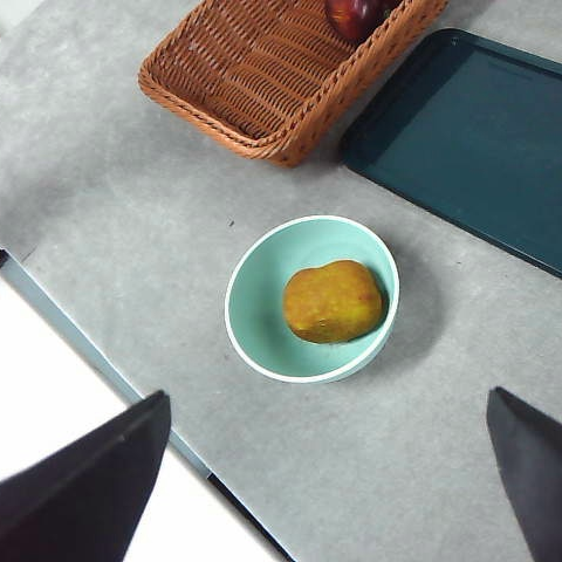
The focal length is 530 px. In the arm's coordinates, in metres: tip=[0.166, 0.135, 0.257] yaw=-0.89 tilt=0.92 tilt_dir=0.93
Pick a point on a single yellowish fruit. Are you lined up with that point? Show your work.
Single yellowish fruit: pixel (331, 300)
Spot straight below the gripper: (445, 511)
Error right in the picture ≈ -0.056 m
Error up in the picture ≈ 0.124 m
Picture right, in the arm's axes = (cos(yaw), sin(yaw)) = (cos(-0.89), sin(-0.89)) = (0.629, -0.777)
Picture up, in the arm's axes = (-sin(yaw), cos(yaw)) = (0.777, 0.629)
Move = error right × picture right + error up × picture up = -0.056 × (0.629, -0.777) + 0.124 × (0.777, 0.629) = (0.061, 0.122) m
New position = tip + move = (0.166, 0.135) + (0.061, 0.122) = (0.227, 0.257) m
Length of the move = √(0.061² + 0.122²) = 0.136 m
Lined up (within 0.02 m)? 0.136 ≥ 0.02, so no
